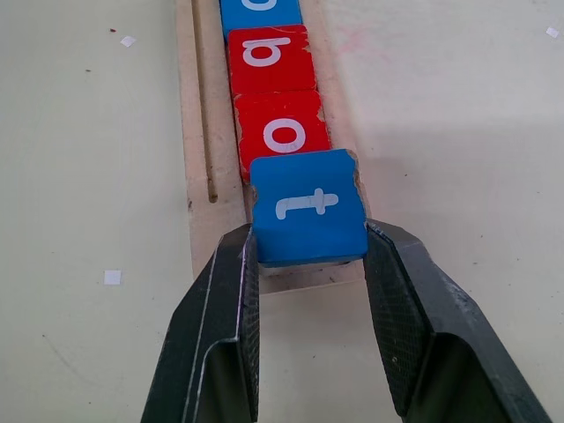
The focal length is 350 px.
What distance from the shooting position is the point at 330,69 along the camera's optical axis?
0.131 m

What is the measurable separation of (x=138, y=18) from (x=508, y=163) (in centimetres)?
16.0

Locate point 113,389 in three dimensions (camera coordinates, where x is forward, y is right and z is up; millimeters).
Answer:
(102, -49, -53)

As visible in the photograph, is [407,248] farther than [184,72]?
No

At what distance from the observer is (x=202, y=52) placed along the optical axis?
0.126 metres

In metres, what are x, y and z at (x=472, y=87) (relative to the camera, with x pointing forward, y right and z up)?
(0.137, 0.078, 0.049)

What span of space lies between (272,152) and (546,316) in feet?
0.336

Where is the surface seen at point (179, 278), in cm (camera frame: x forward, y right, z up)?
(11.5, -3.2, -2.2)

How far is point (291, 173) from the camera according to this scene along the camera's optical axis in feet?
0.327

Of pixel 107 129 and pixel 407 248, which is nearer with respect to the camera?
pixel 407 248

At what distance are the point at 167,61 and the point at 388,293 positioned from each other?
4.90 inches

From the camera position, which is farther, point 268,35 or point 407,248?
point 268,35

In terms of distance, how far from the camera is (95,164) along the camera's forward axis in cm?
12.5

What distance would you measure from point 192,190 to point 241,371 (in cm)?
6.3

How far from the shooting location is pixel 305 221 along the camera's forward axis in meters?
0.094

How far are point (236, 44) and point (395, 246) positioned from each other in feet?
0.286

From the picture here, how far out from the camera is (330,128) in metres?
0.122

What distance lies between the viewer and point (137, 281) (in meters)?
0.113

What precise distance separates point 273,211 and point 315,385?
0.051m

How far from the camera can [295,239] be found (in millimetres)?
92

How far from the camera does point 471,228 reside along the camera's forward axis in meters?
0.118
